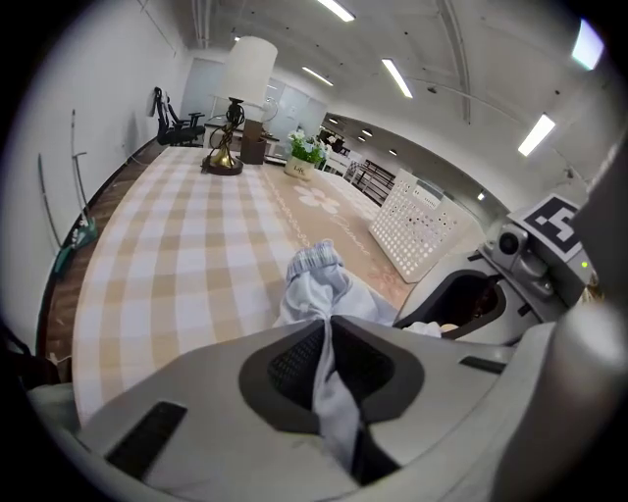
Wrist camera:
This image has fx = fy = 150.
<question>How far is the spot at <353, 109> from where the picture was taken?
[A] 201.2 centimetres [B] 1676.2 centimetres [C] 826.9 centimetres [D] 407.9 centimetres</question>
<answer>D</answer>
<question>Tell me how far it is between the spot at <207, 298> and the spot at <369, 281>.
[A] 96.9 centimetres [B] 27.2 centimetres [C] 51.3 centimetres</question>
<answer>B</answer>
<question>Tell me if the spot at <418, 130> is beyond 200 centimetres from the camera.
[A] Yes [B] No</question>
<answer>A</answer>
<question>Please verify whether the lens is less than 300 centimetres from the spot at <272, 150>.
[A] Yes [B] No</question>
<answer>A</answer>
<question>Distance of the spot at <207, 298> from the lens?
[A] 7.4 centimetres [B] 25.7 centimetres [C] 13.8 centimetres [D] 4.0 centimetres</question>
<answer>C</answer>
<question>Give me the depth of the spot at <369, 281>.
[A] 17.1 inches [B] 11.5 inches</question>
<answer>B</answer>
